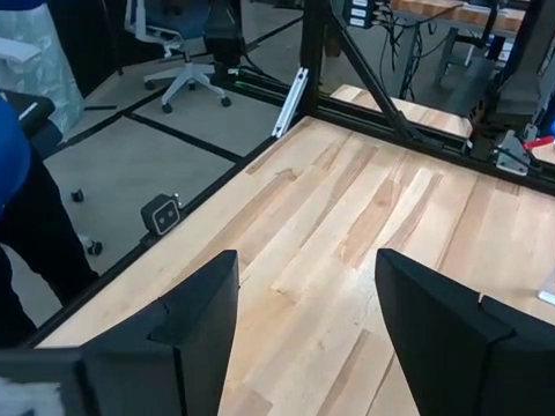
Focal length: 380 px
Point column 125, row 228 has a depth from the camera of 1.76m.
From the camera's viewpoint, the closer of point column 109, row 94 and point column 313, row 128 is point column 313, row 128.
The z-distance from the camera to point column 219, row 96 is 2.68m.
